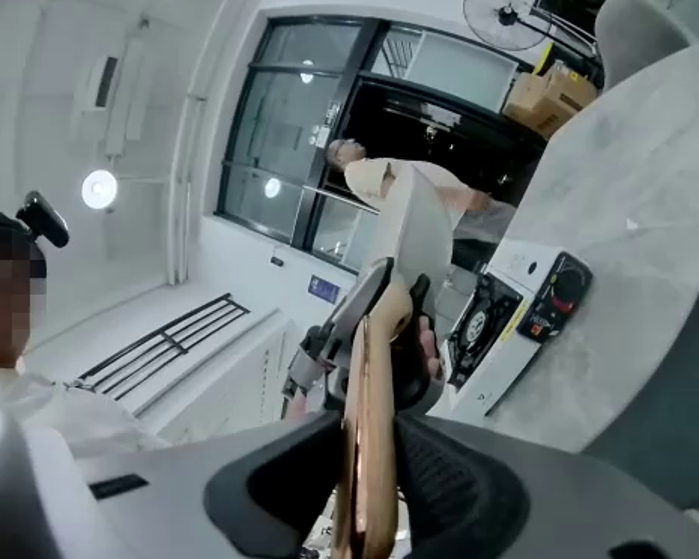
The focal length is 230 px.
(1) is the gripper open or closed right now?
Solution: it's closed around the thing it's holding.
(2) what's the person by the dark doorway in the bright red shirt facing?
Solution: the shirt is pale, not red
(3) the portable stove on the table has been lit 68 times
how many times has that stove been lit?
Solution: it's been lit 68 times.
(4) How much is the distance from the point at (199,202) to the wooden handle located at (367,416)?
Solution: About 417 cm.
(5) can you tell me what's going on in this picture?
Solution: it's a tilted wide-angle view of a gripper with a wooden-handled object in a bright room, with a portable stove on a table, a fan, cardboard boxes and a couple of people around.
